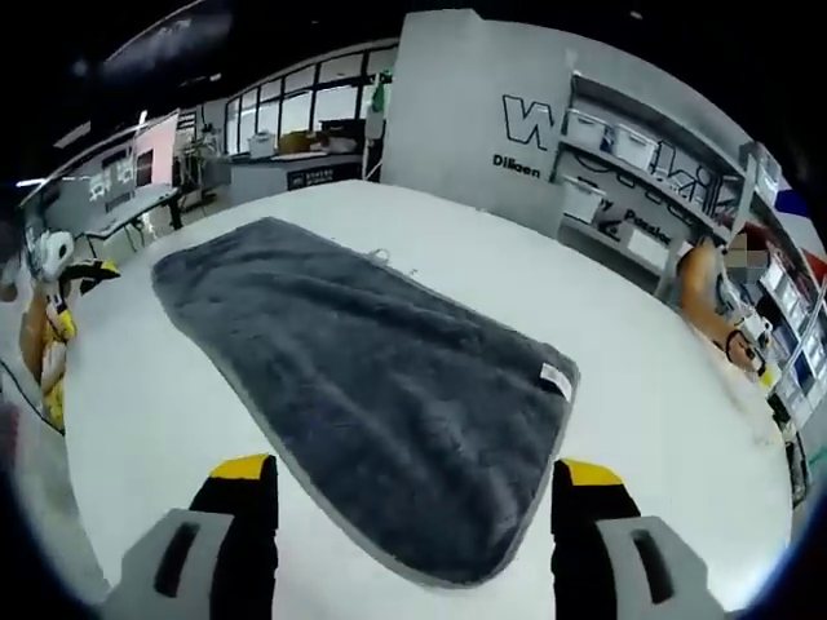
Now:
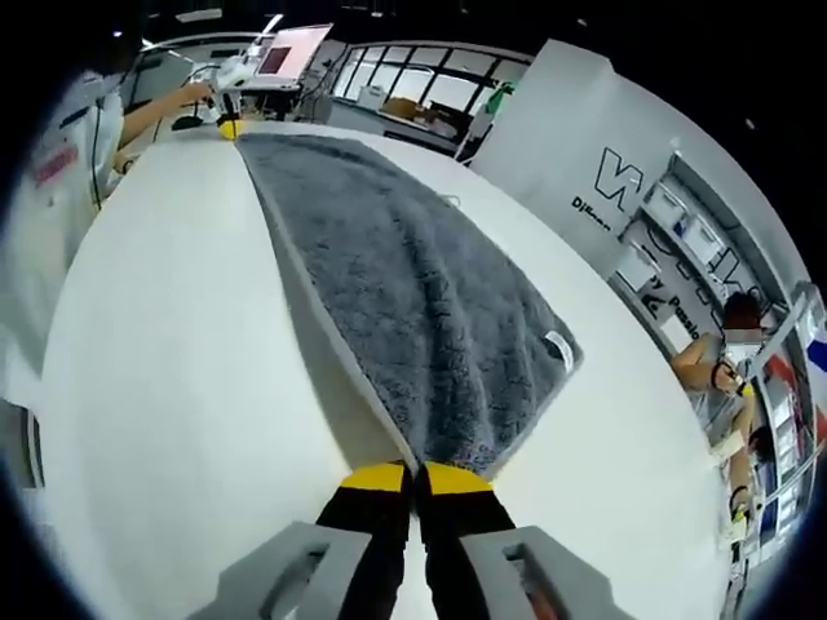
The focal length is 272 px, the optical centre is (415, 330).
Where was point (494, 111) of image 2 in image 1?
[382, 107]
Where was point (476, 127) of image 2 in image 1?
[371, 129]
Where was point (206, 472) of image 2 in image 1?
out of view
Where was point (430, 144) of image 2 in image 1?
[335, 165]
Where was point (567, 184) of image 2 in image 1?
[481, 147]
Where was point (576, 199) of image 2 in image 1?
[496, 157]
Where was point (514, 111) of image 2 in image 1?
[402, 100]
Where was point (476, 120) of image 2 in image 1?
[368, 122]
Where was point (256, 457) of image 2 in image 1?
out of view
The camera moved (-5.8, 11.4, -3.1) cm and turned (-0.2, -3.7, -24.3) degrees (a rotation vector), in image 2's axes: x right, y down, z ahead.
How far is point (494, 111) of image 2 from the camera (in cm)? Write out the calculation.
Match in image 1: (382, 107)
Lens distortion: too large to triangulate
Depth by eye ≈ 194.3 cm
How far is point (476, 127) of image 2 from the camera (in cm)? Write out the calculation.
Match in image 1: (371, 129)
Lens distortion: too large to triangulate
Depth by eye ≈ 207.1 cm
